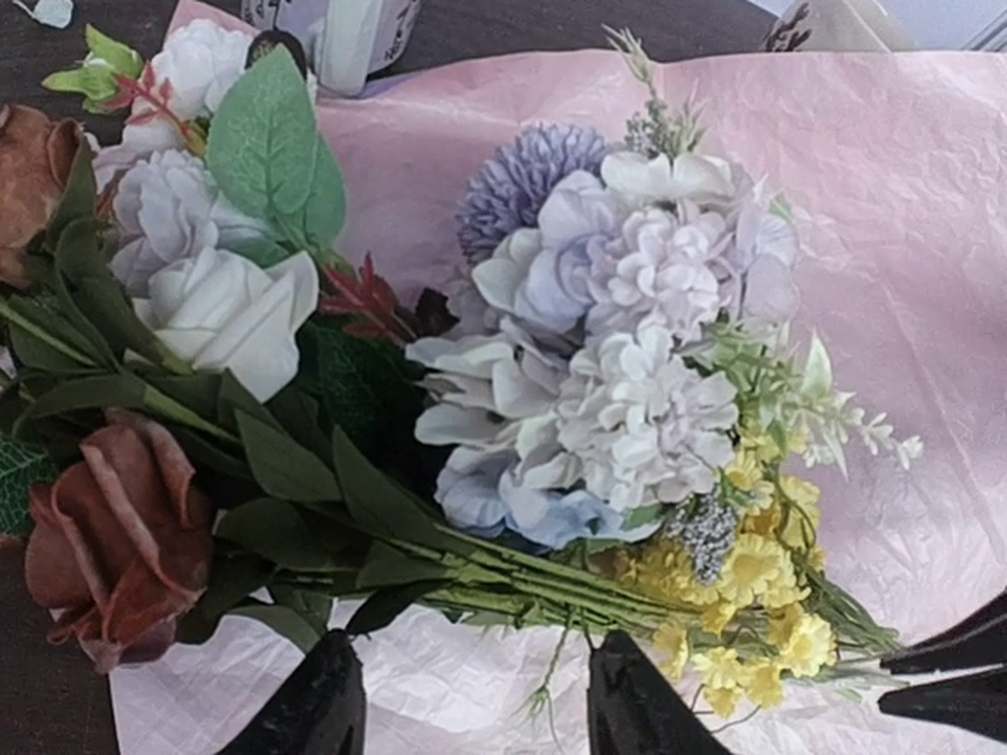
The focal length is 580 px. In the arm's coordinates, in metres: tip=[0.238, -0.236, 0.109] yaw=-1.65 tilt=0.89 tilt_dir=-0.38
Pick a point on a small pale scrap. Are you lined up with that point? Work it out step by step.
Small pale scrap: pixel (50, 12)
Spot straight below the gripper: (374, 628)
Offset right in the picture ≈ -0.199 m
Offset up in the picture ≈ 0.254 m
Picture right, in the arm's axes = (cos(yaw), sin(yaw)) = (cos(-1.65), sin(-1.65)) = (-0.079, -0.997)
Picture up, in the arm's axes = (-sin(yaw), cos(yaw)) = (0.997, -0.079)
Move = offset right × picture right + offset up × picture up = -0.199 × (-0.079, -0.997) + 0.254 × (0.997, -0.079) = (0.269, 0.178) m
New position = tip + move = (0.238, -0.236) + (0.269, 0.178) = (0.507, -0.058) m
Distance to move = √(0.269² + 0.178²) = 0.323 m
Lined up (within 0.02 m)? 0.323 ≥ 0.02, so no
